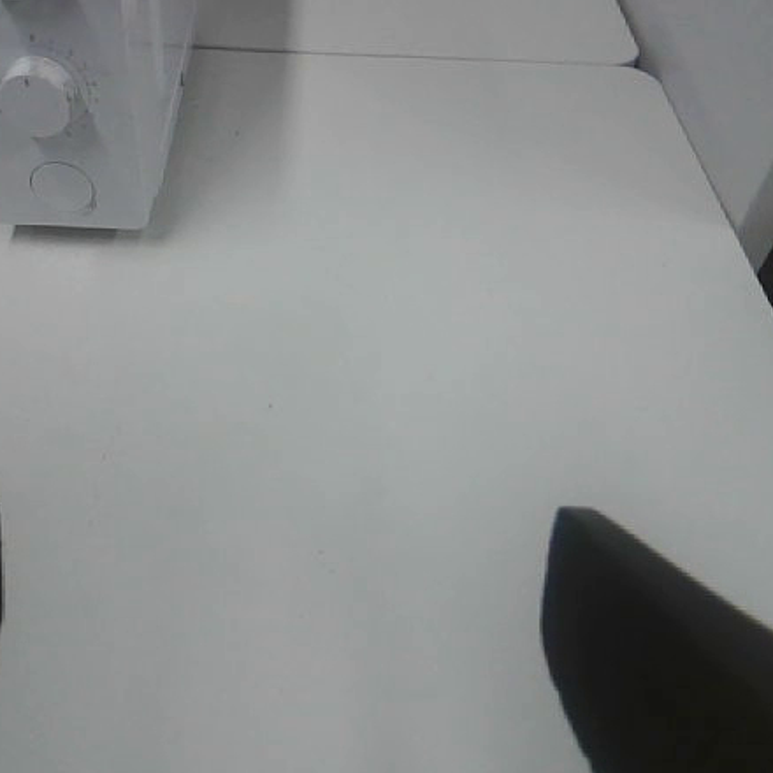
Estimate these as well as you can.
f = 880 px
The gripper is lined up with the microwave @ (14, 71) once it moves 12 cm left and 4 cm up.
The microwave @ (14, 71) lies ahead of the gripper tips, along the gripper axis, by 35 cm.
